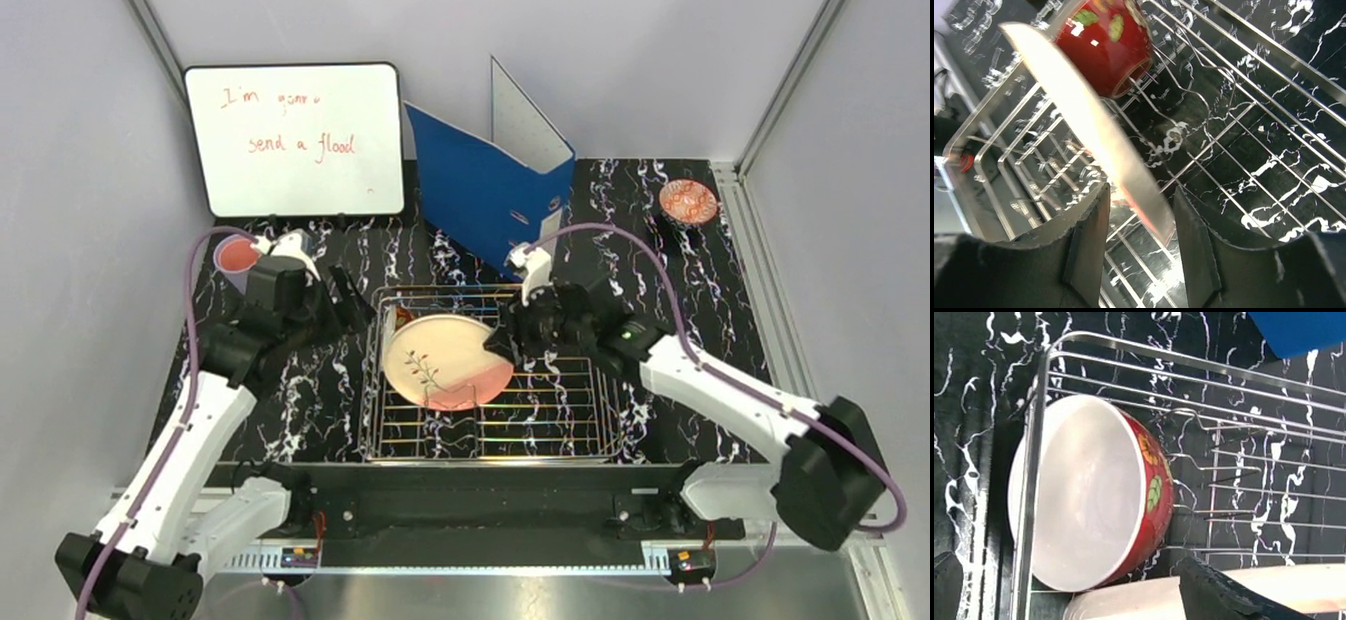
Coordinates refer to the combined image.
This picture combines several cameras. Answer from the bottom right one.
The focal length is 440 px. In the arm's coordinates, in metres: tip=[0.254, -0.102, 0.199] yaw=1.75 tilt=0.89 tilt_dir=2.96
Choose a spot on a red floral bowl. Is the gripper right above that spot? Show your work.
Red floral bowl: at (1149, 496)
Where the gripper would land: (971, 519)
Offset right in the image ≈ 0.064 m
Offset up in the image ≈ 0.021 m
Image right, in the arm's axes = (cos(yaw), sin(yaw)) = (cos(1.75), sin(1.75)) = (-0.178, 0.984)
Image up, in the arm's axes = (-sin(yaw), cos(yaw)) = (-0.984, -0.178)
Move = offset right × image right + offset up × image up = 0.064 × (-0.178, 0.984) + 0.021 × (-0.984, -0.178) = (-0.032, 0.059) m
New position = tip + move = (0.254, -0.102) + (-0.032, 0.059) = (0.222, -0.043) m
Distance to move = √((-0.032)² + 0.059²) = 0.067 m
Lined up (within 0.02 m)? 0.067 ≥ 0.02, so no
